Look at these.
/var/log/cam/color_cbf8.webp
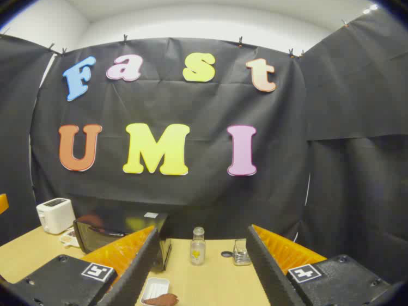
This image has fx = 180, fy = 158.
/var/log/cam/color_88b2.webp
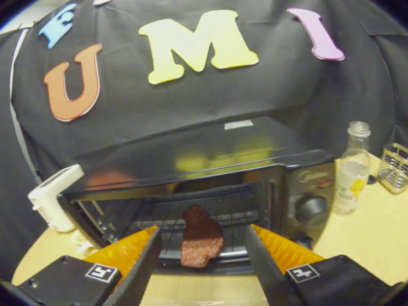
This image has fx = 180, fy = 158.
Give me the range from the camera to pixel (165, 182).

approx. 14.4 cm

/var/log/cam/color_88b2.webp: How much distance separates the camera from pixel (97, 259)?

approx. 7.3 cm

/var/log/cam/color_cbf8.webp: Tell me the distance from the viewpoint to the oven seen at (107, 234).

approx. 46.3 cm

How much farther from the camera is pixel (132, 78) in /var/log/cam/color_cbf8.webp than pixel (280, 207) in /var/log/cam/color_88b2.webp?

77.4 cm

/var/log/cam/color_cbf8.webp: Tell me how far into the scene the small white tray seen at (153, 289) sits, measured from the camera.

approx. 37.1 cm

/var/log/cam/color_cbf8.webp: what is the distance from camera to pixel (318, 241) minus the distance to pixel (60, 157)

approx. -10.8 cm

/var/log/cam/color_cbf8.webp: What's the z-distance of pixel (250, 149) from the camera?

approx. 93.4 cm

